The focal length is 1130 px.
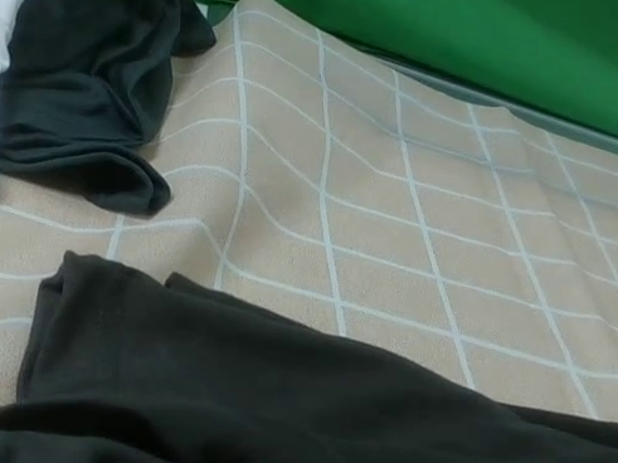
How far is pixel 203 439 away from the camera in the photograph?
0.262m

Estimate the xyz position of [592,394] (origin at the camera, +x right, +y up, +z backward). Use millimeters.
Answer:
(105, -61, -437)

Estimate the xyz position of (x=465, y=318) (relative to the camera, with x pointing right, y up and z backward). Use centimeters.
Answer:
(6.0, -3.4, -44.8)

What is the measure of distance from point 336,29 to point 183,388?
0.363 m

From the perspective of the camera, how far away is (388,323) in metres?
0.423

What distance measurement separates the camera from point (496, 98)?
66.4cm

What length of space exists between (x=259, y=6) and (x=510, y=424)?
28.7cm

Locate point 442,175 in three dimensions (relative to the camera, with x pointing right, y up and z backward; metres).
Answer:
(0.062, 0.026, -0.552)

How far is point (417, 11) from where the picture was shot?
2.101 ft

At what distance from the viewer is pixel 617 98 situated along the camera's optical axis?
0.677 metres

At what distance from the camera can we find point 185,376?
32.6 centimetres

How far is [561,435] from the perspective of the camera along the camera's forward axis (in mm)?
375

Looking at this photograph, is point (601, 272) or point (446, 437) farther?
point (601, 272)

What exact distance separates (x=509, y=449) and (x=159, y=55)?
0.782ft

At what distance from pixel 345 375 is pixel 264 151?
0.477 ft

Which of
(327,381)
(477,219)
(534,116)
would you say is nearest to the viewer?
(327,381)

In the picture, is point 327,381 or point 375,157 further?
point 375,157

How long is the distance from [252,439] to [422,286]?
0.199m

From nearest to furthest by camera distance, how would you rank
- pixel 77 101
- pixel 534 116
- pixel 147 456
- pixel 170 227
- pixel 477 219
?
pixel 147 456
pixel 170 227
pixel 77 101
pixel 477 219
pixel 534 116

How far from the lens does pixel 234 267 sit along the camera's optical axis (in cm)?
41.2

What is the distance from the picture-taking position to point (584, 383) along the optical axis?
442mm

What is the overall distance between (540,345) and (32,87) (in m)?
0.222

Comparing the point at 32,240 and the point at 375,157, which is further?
the point at 375,157
